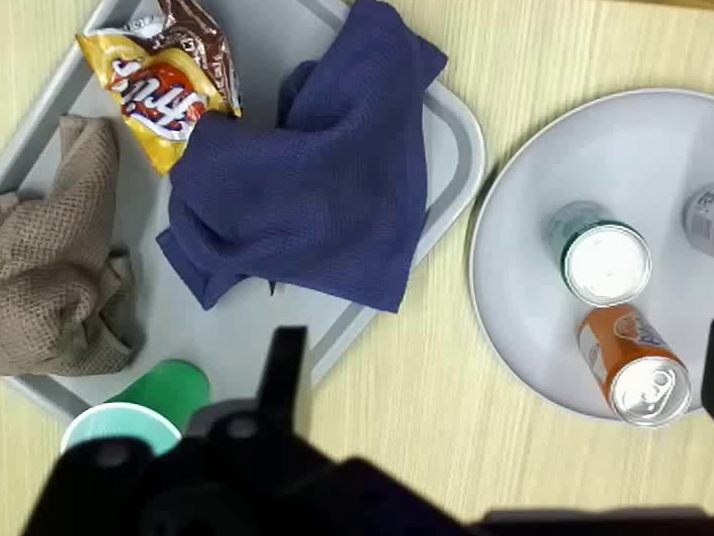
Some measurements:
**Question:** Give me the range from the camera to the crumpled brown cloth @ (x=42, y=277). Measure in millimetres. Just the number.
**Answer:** 538

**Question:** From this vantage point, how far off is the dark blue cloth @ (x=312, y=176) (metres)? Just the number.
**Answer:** 0.500

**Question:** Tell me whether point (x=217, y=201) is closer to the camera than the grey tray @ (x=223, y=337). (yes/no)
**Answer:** yes

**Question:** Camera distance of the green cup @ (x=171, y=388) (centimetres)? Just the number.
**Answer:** 56.3

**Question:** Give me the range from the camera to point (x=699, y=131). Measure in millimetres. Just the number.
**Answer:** 543

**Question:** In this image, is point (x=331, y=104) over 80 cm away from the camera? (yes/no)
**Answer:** no

